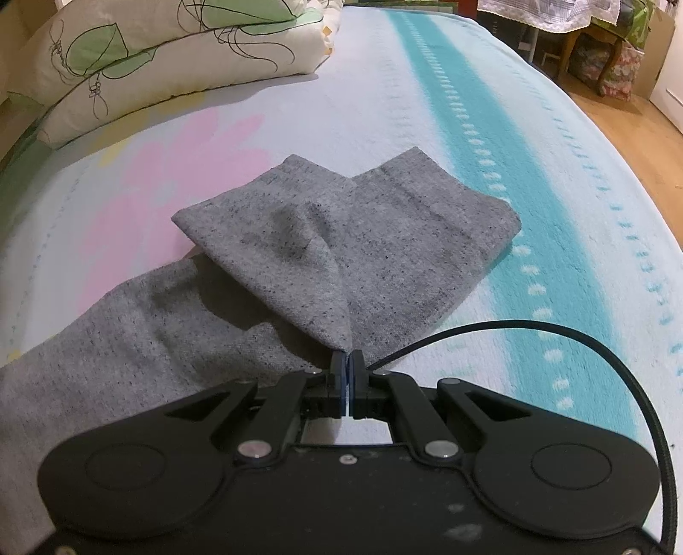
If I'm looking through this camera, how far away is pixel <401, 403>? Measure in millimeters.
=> It's roughly 78 millimeters from the lens.
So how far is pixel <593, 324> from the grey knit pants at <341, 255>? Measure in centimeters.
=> Around 19.0 centimeters, point to point.
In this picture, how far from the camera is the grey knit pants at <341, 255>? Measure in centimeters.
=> That's 21.1 centimeters.
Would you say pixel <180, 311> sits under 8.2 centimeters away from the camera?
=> No.
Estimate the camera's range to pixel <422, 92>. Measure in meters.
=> About 0.347 meters from the camera.
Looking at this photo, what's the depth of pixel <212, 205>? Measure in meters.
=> Looks like 0.200 meters.
